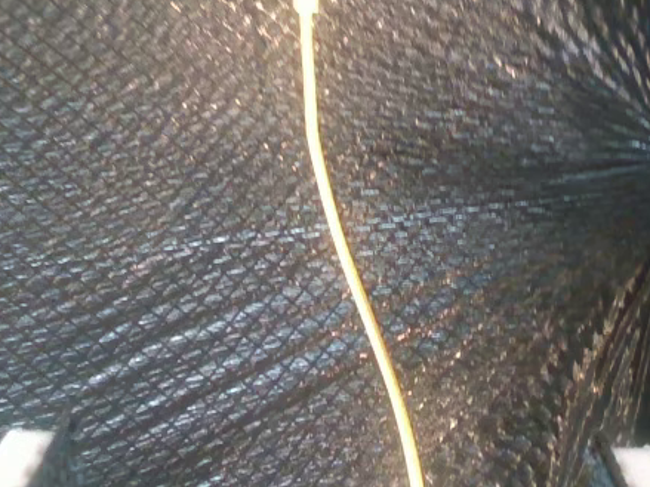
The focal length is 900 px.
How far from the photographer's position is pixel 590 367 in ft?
1.475

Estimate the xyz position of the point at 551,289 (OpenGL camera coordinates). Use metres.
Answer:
(0.114, -0.023, -0.455)

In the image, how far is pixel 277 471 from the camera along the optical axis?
0.442 meters

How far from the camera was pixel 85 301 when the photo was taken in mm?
446

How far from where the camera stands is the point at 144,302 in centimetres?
44.7

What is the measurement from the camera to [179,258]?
44.9 cm

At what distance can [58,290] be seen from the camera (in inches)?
17.55

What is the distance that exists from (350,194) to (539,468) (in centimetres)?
16.3

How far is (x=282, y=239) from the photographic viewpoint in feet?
1.480

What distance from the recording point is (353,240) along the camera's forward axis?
0.452 m

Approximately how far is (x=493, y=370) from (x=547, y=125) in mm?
128

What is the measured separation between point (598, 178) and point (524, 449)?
14.2 cm

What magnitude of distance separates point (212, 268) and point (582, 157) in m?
0.197

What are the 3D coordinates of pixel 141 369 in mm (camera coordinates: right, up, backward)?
(-90, -61, -444)

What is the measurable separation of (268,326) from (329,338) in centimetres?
3.1

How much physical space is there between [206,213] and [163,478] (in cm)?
13.0

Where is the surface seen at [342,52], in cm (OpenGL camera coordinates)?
(0.9, 9.7, -45.7)

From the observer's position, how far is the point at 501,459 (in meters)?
0.442
